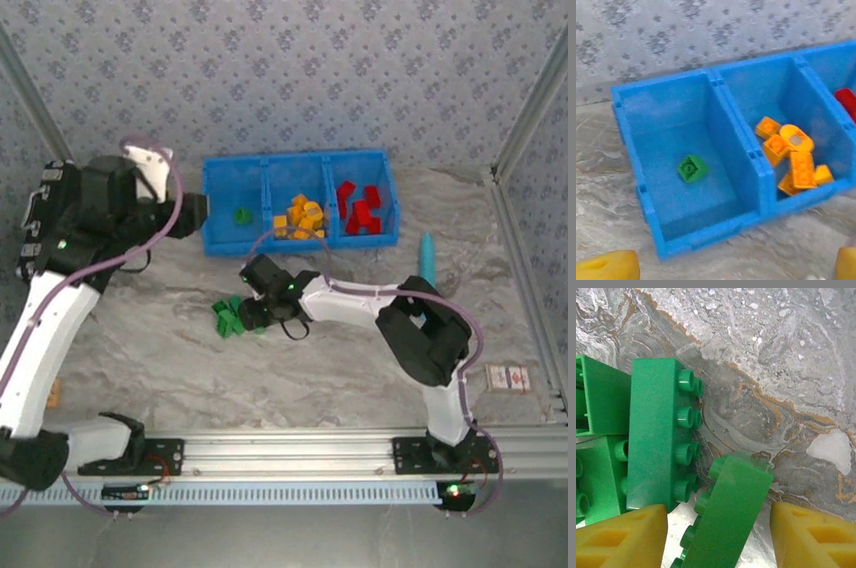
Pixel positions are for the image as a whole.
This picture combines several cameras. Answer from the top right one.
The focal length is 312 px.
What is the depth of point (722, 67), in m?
0.489
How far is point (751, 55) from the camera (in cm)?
62.4
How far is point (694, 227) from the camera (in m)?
0.453
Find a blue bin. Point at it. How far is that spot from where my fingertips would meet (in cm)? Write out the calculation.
Where the fingertips would meet: at (736, 266), depth ≈ 9.3 cm
Blue bin: at (704, 232), depth ≈ 39.6 cm
Ahead = object depth - fingertip depth = 39.6 - 9.3 = 30.3 cm
Right of the fingertips ≈ -3.6 cm
Down from the fingertips ≈ 7.1 cm
Straight-line distance = √(ahead² + right² + down²) = √(30.3² + (-3.6)² + 7.1²) = 31.3 cm
